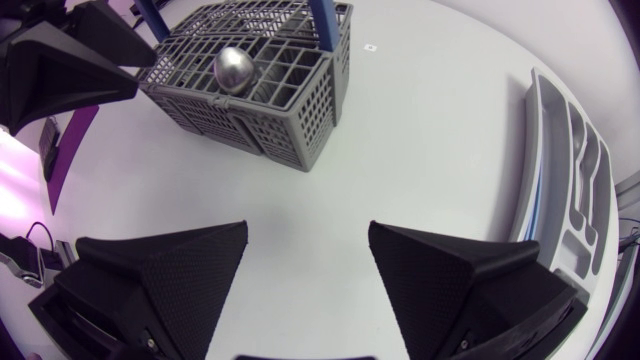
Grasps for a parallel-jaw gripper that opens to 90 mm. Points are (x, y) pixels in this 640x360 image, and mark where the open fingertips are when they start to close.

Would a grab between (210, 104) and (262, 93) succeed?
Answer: No

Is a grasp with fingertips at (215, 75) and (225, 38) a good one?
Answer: No

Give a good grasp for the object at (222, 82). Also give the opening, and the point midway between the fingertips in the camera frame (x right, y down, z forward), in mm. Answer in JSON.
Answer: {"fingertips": [[207, 93], [269, 57]], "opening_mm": 53, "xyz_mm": [-53, -68, 149]}

